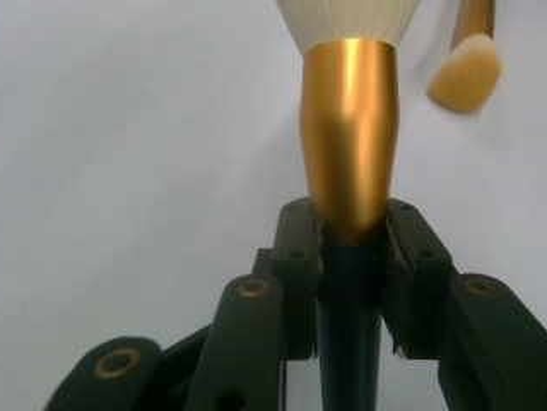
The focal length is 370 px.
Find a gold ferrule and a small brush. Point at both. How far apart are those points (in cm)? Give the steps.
Gold ferrule: pixel (349, 100), depth ≈ 7.1 cm
Small brush: pixel (460, 89), depth ≈ 18.0 cm
Gap in the image plane ≈ 7.5 cm
Depth gap = 18.0 − 7.1 = 10.9 cm
Total distance = √(gap in the image plane² + depth gap²) = √(7.5² + 10.9²) = 13.2 cm
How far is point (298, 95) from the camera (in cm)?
17.3
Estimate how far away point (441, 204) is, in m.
0.172
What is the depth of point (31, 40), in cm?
15.2
